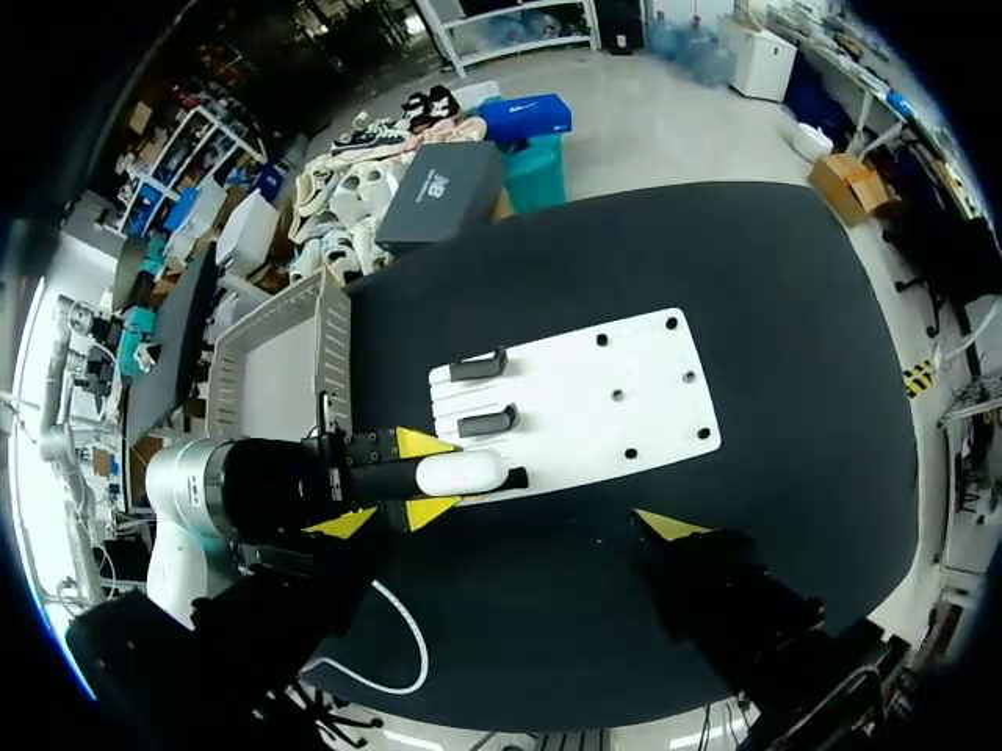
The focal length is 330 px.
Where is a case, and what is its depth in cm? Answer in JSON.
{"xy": [465, 474], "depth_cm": 16.8}
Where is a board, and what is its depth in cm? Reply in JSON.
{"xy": [586, 401], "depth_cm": 33.0}
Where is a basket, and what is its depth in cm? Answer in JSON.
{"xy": [290, 359], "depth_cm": 47.6}
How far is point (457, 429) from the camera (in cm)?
33.3
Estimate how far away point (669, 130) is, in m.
1.22
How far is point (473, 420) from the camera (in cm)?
33.1
